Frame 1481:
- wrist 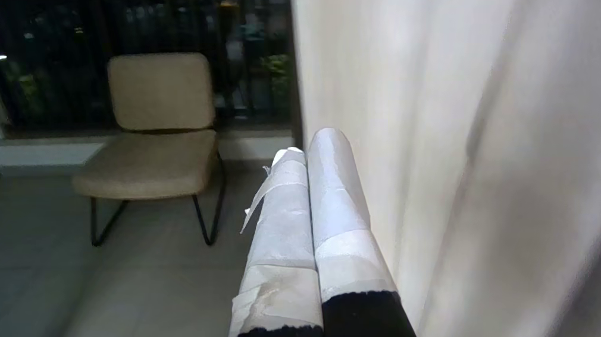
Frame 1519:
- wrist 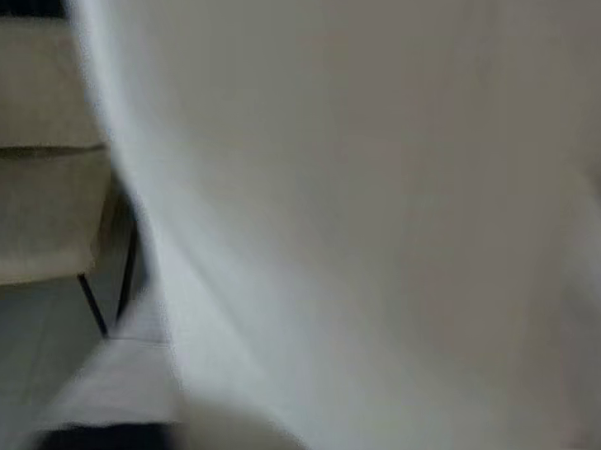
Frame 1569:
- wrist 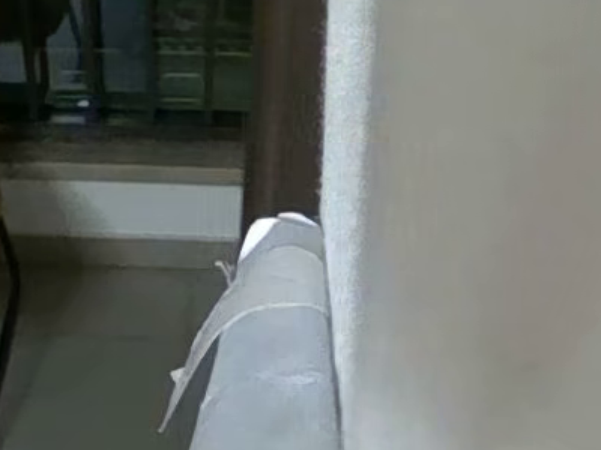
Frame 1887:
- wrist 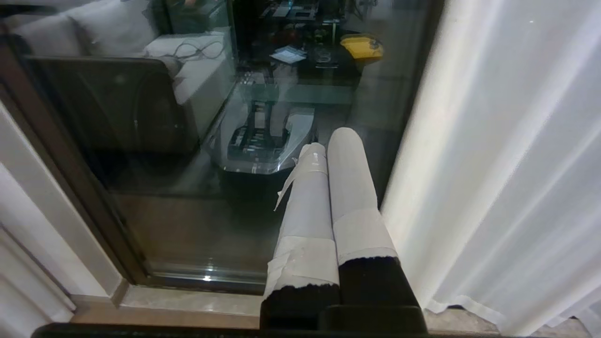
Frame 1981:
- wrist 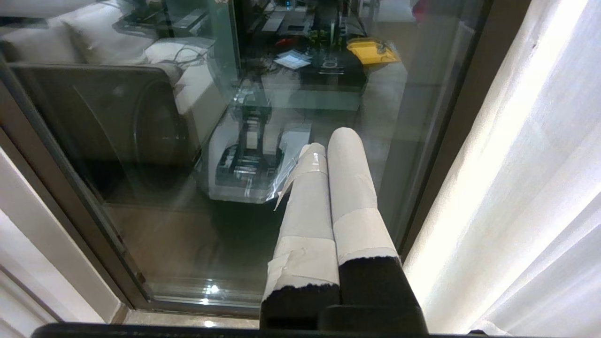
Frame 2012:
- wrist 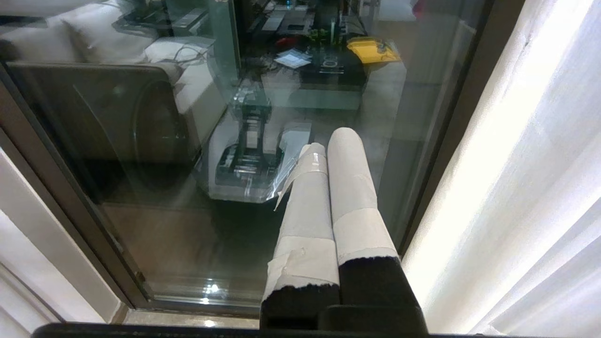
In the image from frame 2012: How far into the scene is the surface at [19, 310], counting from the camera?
about 0.98 meters
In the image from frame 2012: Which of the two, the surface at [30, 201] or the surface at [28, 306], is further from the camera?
the surface at [28, 306]
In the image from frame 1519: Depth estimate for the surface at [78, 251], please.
about 1.50 meters
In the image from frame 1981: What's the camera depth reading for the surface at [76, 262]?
about 1.01 meters
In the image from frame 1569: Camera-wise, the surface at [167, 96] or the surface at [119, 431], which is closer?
the surface at [119, 431]
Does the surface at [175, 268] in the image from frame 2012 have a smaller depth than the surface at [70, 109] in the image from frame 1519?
yes
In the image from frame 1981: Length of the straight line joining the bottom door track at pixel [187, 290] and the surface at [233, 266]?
about 0.30 meters
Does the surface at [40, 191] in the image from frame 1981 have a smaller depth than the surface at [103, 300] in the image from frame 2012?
yes
